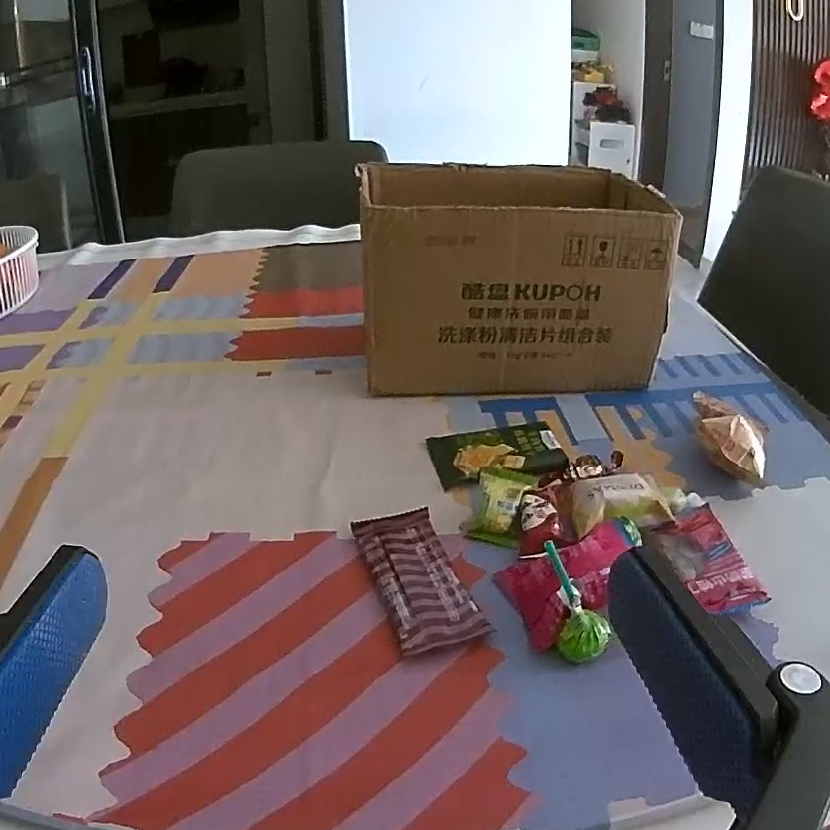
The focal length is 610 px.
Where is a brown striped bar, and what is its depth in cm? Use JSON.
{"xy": [422, 584], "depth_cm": 29.8}
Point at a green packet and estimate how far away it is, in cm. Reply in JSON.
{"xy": [497, 451], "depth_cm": 38.8}
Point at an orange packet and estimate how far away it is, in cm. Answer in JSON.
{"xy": [730, 437], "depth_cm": 34.6}
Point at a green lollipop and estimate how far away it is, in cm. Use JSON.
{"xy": [580, 630], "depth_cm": 24.9}
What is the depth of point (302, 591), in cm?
30.7
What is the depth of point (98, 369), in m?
0.529
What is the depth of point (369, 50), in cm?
140.1
